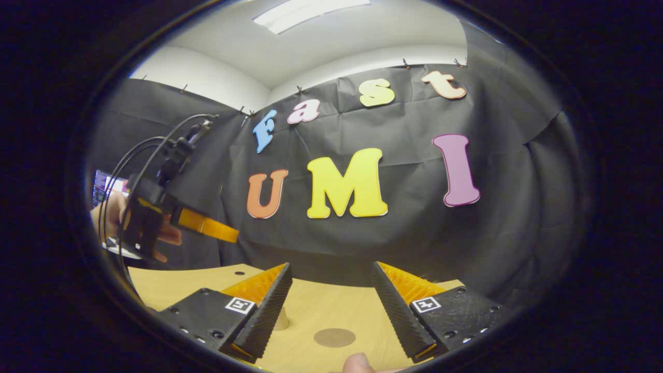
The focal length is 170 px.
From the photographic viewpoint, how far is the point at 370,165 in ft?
2.177

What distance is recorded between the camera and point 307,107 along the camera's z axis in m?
0.976

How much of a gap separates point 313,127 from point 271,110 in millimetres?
620

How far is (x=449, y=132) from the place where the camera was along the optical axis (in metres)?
0.505

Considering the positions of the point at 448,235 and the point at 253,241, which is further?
the point at 253,241

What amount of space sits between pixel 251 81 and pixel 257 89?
201 mm

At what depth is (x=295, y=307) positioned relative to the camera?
1.299ft

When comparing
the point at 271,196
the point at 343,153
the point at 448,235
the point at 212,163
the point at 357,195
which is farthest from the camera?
the point at 212,163

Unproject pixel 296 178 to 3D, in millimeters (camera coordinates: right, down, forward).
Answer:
(-191, -75, 832)

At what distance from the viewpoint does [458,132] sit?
480mm

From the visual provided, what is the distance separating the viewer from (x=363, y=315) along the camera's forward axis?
34.0 centimetres

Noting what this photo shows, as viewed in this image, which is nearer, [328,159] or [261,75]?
[328,159]

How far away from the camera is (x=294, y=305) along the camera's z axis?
16.20 inches

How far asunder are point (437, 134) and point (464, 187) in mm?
268

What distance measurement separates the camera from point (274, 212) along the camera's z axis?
823 mm

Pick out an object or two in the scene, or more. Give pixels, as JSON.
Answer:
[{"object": "round brown coaster", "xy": [334, 337]}]

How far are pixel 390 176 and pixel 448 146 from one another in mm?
270

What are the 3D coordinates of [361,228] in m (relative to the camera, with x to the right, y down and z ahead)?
(0.106, 0.155, 0.598)
